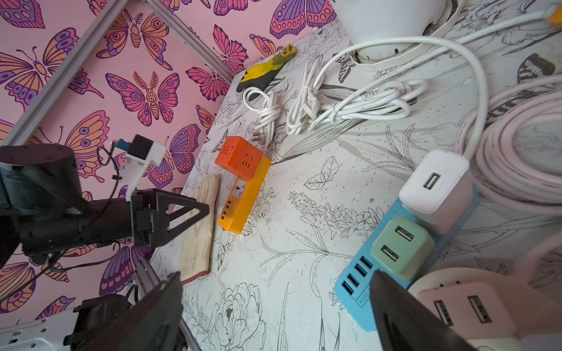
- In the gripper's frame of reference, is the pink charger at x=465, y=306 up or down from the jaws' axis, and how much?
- Down 0.033 m.
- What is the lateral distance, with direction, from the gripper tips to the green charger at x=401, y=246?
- Right 0.095 m.
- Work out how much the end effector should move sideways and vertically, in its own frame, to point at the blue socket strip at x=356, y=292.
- Right 0.080 m, down 0.101 m.
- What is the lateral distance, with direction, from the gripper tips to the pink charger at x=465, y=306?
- Right 0.114 m.
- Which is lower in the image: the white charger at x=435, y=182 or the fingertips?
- The fingertips.
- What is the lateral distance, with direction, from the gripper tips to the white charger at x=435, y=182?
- Right 0.114 m.
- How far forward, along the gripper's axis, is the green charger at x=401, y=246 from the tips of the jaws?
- About 0.049 m.
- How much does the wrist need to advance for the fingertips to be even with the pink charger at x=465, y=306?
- About 0.011 m.
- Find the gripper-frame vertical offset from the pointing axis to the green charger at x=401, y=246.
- Down 0.026 m.
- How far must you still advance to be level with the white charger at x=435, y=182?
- About 0.062 m.
